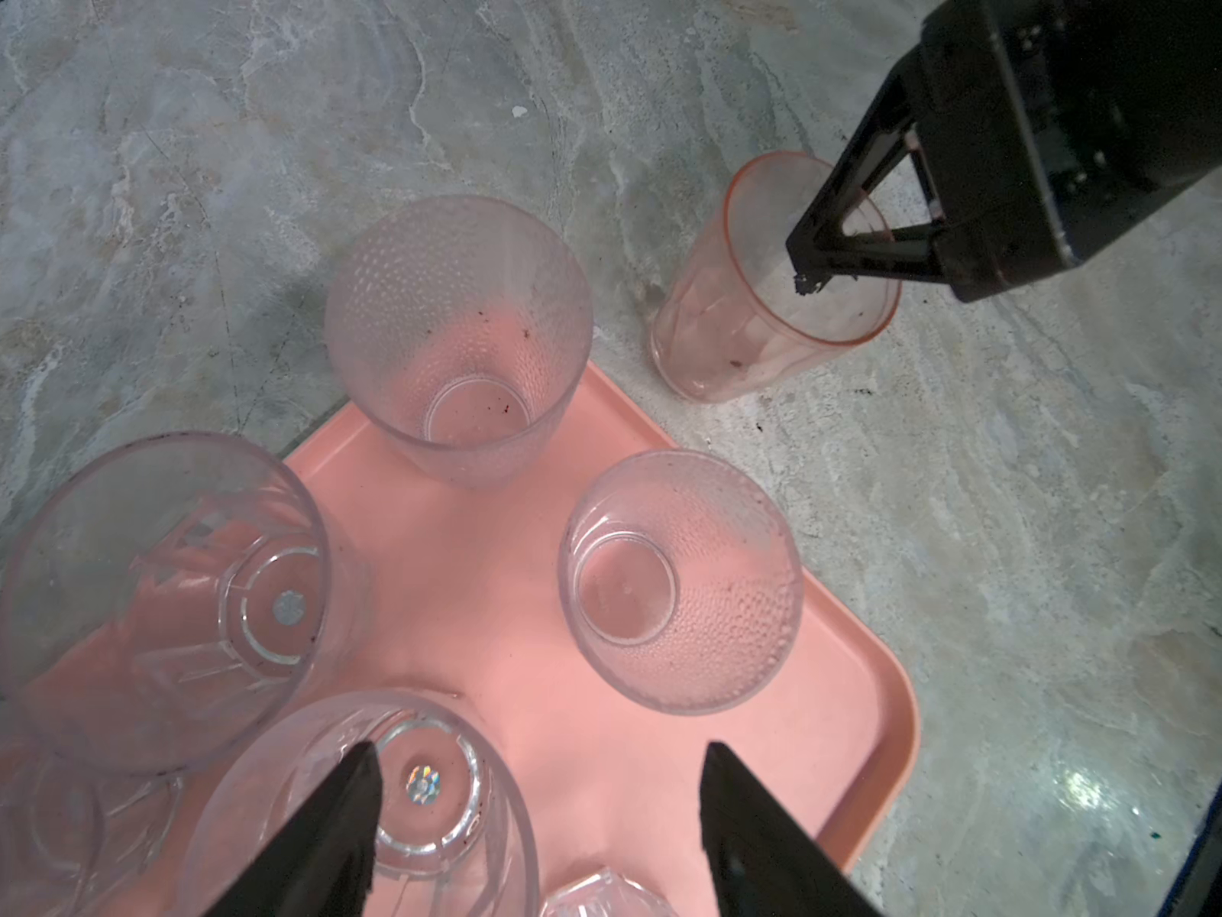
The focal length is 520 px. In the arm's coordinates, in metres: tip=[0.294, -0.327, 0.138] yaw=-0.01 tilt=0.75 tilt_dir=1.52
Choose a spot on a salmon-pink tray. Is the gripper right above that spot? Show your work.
Salmon-pink tray: at (470, 635)
Where the gripper would land: (528, 684)
Offset right in the picture ≈ -0.025 m
Offset up in the picture ≈ 0.019 m
Picture right, in the arm's axes = (cos(yaw), sin(yaw)) = (cos(-0.01), sin(-0.01)) = (1.000, -0.010)
Picture up, in the arm's axes = (-sin(yaw), cos(yaw)) = (0.010, 1.000)
Move = offset right × picture right + offset up × picture up = -0.025 × (1.000, -0.010) + 0.019 × (0.010, 1.000) = (-0.025, 0.019) m
Target = tip + move = (0.294, -0.327) + (-0.025, 0.019) = (0.269, -0.308) m
Length of the move = √((-0.025)² + 0.019²) = 0.031 m
Lined up (within 0.02 m)? 0.031 ≥ 0.02, so no
